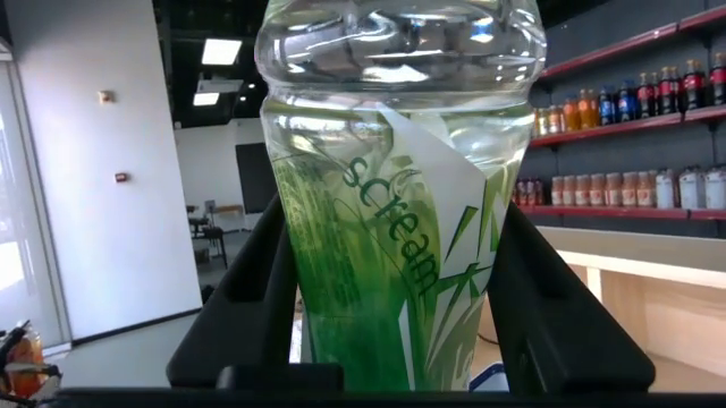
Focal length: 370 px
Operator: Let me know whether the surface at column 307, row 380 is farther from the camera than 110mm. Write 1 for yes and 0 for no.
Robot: 0
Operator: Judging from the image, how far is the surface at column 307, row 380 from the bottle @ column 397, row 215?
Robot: 36mm.
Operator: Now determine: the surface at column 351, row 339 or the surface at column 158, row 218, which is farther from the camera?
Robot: The surface at column 158, row 218.
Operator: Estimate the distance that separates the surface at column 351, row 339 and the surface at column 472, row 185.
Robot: 47mm.
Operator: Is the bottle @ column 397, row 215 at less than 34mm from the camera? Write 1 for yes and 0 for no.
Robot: 0
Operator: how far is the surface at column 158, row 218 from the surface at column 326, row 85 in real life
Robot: 4071mm.
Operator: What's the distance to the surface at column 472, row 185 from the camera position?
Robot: 77mm.
